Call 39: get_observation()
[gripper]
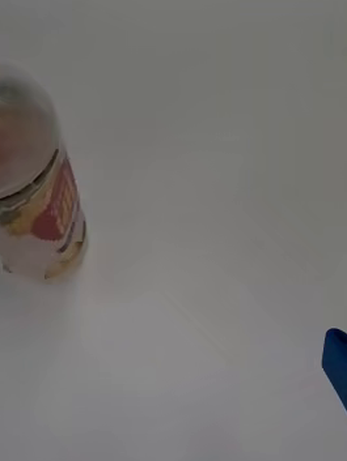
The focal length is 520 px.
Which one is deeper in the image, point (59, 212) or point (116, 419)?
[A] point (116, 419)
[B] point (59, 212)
[A] point (116, 419)

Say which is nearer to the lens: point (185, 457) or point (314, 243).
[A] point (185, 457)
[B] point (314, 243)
[A] point (185, 457)

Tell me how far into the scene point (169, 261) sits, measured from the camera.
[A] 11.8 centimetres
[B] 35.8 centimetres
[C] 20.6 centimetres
[B] 35.8 centimetres

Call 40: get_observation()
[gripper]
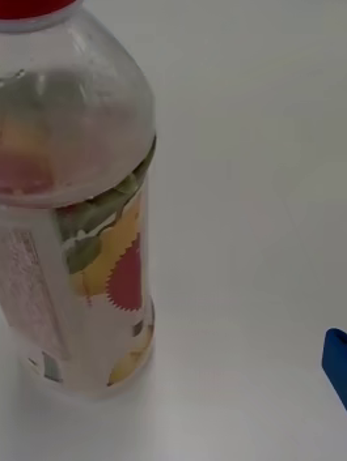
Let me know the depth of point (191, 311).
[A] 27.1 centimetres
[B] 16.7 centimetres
[A] 27.1 centimetres

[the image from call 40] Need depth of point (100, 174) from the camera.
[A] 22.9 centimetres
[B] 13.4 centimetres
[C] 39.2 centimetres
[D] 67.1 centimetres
[B] 13.4 centimetres

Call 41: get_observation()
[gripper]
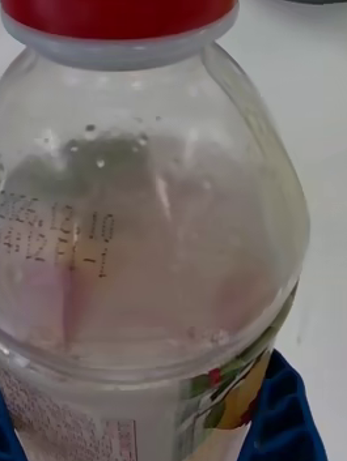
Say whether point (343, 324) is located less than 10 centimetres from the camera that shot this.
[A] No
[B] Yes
[A] No

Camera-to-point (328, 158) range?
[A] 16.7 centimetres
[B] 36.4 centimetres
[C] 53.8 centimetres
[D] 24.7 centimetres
[B] 36.4 centimetres

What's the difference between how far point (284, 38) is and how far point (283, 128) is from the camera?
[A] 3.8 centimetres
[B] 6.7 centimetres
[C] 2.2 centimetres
[B] 6.7 centimetres

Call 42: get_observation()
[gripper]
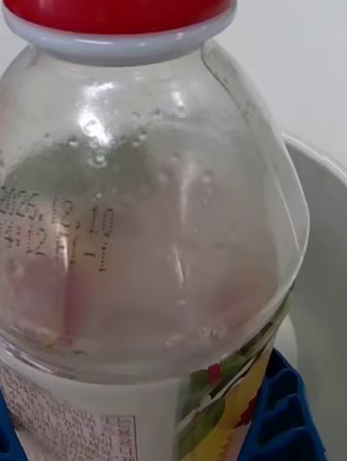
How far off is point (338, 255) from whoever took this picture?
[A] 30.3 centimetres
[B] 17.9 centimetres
[A] 30.3 centimetres

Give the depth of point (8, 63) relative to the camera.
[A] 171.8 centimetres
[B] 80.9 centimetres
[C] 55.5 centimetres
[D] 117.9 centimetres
[C] 55.5 centimetres

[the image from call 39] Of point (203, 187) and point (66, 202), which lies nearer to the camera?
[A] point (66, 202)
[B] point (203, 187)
[A] point (66, 202)

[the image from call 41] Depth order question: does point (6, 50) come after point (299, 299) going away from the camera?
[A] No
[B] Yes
[B] Yes

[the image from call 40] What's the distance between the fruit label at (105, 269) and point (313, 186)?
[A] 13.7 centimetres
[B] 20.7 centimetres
[B] 20.7 centimetres

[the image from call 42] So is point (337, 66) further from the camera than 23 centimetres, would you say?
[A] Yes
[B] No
[A] Yes

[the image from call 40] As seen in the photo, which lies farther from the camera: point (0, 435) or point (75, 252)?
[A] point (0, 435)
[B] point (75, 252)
[A] point (0, 435)

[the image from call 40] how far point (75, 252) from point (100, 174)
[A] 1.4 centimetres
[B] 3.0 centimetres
[B] 3.0 centimetres

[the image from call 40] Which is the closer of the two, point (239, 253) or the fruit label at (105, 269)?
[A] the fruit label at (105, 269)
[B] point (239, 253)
[A] the fruit label at (105, 269)

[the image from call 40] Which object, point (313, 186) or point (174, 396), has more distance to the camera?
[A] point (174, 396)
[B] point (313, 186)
[B] point (313, 186)

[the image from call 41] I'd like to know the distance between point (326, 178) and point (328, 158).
1.9 centimetres

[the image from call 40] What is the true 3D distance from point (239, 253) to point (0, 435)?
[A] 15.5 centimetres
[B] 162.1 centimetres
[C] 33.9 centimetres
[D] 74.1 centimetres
[A] 15.5 centimetres

